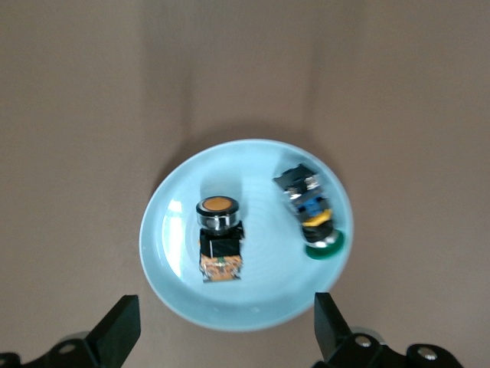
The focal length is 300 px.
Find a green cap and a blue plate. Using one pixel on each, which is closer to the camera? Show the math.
Green cap: pixel (313, 217), depth ≈ 23.7 cm
Blue plate: pixel (164, 268), depth ≈ 27.0 cm
Depths: 23.7 < 27.0
Answer: green cap
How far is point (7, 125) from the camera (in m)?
0.216
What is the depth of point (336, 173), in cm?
26.9
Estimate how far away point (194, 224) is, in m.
0.263
